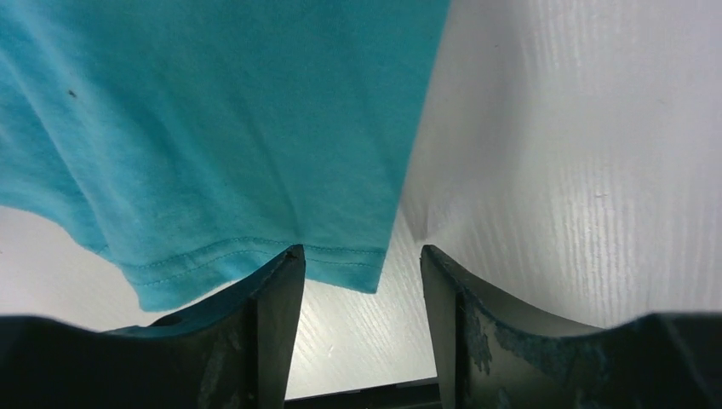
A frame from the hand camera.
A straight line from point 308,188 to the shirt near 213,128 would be 0.040 m long.
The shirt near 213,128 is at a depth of 0.128 m.
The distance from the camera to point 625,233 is 0.153 m.
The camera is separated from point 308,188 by 0.143 m.
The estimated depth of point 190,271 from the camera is 0.146 m.
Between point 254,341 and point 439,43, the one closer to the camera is point 254,341.
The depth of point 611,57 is 0.111 m.
